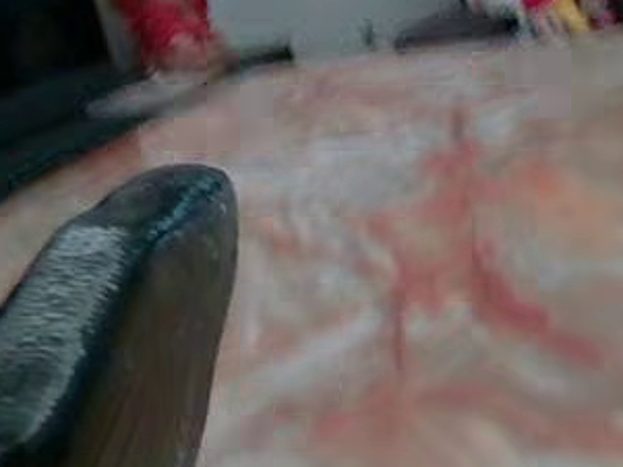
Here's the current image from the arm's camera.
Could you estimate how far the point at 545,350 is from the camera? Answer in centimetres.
32.3 centimetres or so.
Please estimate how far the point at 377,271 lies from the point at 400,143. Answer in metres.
Straight line: 0.216 metres.
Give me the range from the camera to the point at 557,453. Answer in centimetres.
Maybe 26.7 centimetres.
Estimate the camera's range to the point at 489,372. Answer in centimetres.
Maybe 31.7 centimetres.
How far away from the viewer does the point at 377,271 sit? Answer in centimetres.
It's about 42.1 centimetres away.
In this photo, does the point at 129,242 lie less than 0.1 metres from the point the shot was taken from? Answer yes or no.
yes
